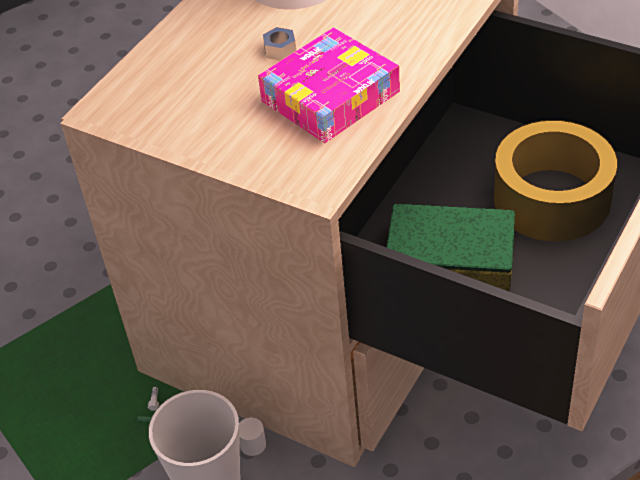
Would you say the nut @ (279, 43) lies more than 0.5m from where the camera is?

yes

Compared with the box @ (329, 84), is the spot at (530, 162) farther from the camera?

yes

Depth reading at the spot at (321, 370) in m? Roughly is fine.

Somewhere near 0.99m.

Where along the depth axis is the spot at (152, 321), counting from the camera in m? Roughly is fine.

I'd say 1.09m.

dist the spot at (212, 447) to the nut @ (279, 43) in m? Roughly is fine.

Approximately 0.37m.

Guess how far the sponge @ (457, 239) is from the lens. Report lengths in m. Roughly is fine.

That's 0.99m.

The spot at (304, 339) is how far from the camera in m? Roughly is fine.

It's about 0.97m away.

